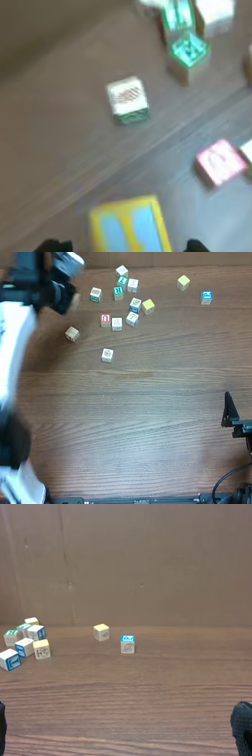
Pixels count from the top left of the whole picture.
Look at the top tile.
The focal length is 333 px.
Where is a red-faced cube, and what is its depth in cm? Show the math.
Position in the image: (220, 162)
Opposite edges: (209, 147), (229, 179)
Apparent size = sqrt((229 - 209)^2 + (179 - 147)^2) = 38 px
Real size: about 3.4 cm
Depth = focal length * real size / apparent size = 333 * 3.4 / 38 = 29.8 cm
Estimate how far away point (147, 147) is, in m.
0.34
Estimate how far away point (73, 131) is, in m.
0.36
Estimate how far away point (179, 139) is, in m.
0.34
